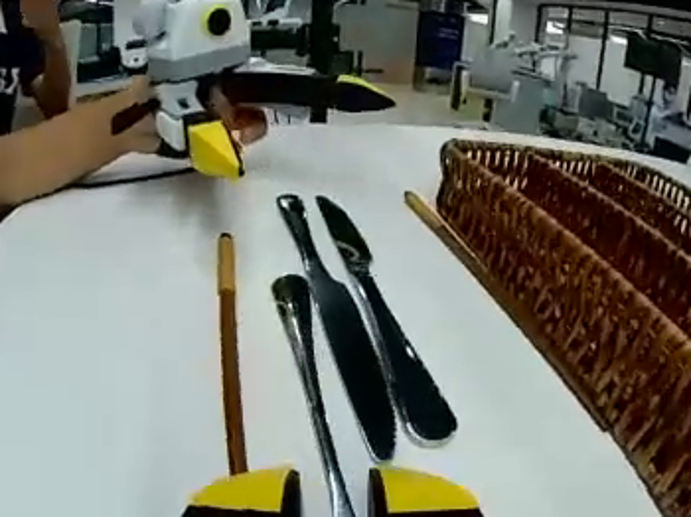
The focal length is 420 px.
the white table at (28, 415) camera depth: 12 centimeters
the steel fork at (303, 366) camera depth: 17 centimeters
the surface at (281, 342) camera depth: 18 centimeters
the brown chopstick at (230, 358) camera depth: 17 centimeters
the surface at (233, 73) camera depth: 31 centimeters
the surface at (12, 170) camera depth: 30 centimeters
